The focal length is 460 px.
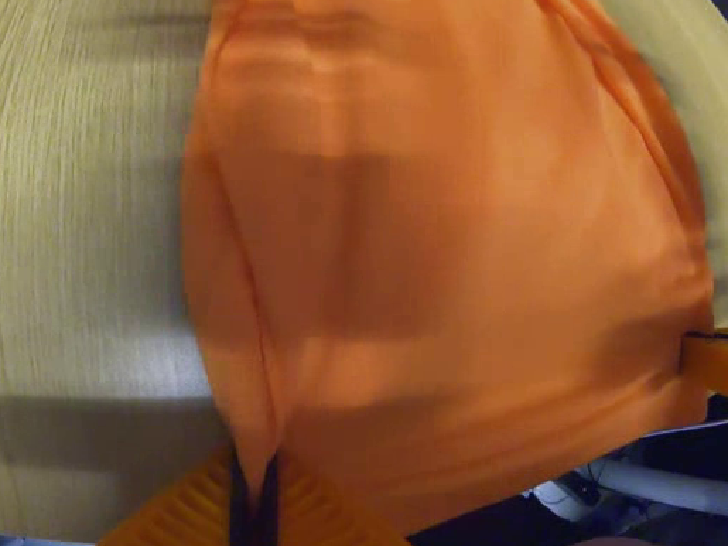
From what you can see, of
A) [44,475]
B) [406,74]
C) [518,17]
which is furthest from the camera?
[518,17]

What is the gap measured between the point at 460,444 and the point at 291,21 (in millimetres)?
205

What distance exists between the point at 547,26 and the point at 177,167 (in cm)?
22.9

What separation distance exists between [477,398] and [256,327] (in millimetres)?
90

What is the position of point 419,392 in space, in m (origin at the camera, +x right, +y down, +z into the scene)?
(0.021, 0.048, 0.157)

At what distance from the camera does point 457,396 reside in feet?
0.53

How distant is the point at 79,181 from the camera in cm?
13.2

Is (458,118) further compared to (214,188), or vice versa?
(458,118)

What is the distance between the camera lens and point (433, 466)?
157mm

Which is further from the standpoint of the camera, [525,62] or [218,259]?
[525,62]

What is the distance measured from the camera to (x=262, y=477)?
124mm

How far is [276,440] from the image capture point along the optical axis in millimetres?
136

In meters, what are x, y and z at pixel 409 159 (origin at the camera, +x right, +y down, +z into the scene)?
(0.019, -0.049, 0.168)

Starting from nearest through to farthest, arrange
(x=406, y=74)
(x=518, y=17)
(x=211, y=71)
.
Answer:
(x=211, y=71) → (x=406, y=74) → (x=518, y=17)

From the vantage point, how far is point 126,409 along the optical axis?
129 millimetres

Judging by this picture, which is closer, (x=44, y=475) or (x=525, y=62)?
(x=44, y=475)

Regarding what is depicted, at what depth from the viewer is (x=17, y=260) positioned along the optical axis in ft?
0.40

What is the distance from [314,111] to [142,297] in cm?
9.9

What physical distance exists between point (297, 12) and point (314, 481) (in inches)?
8.01

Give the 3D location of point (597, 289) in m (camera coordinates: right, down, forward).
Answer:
(0.111, 0.009, 0.194)

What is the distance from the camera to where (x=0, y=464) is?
0.11 meters

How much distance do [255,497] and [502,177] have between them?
16.2 centimetres

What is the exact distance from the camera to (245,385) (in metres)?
0.14
